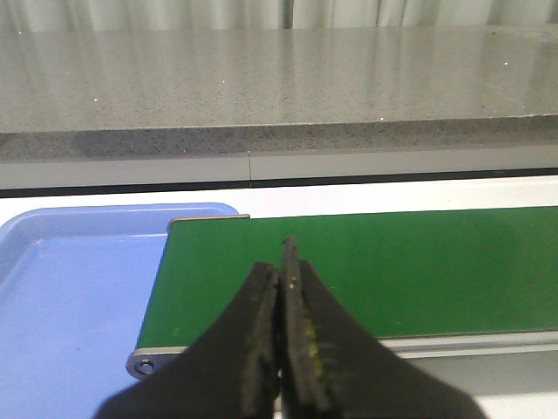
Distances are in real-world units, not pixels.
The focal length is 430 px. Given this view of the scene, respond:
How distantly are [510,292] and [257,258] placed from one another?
0.20m

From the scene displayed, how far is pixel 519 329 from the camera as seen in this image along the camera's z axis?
29.8cm

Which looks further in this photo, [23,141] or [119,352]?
[23,141]

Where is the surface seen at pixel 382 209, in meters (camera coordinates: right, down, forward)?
(0.131, 0.022, 0.548)

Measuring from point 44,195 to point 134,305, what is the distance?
0.26 metres

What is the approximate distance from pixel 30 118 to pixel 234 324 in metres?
0.57

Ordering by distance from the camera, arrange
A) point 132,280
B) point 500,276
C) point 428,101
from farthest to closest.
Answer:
point 428,101 > point 132,280 > point 500,276

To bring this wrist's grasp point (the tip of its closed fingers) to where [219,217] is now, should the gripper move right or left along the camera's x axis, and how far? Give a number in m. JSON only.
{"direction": "left", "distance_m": 0.057}

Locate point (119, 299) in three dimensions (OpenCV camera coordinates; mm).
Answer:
(-150, 101, 405)

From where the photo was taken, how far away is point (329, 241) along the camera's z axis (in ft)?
1.25

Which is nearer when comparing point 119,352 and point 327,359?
point 327,359

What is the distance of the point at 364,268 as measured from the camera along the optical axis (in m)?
0.35

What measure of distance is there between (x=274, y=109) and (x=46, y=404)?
1.338 feet

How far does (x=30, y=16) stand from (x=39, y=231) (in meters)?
0.70

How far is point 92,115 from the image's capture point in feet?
1.83

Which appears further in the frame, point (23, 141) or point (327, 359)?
point (23, 141)

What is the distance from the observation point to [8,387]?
1.077ft

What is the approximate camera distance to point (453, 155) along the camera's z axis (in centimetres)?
58.0

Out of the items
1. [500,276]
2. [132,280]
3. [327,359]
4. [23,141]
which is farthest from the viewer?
[23,141]

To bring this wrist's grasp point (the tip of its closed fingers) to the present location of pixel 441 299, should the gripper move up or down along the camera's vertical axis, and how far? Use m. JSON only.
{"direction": "down", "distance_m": 0.047}

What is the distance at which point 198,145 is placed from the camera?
0.55 metres

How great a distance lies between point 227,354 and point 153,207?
0.44 m

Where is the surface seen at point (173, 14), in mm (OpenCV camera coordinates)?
(-242, -408, 995)

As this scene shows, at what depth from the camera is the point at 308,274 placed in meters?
0.10

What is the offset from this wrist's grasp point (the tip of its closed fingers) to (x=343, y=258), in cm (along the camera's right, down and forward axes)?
(5.4, 2.3, 24.4)

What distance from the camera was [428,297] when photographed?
32.3cm

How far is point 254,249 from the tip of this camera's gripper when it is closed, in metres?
0.26
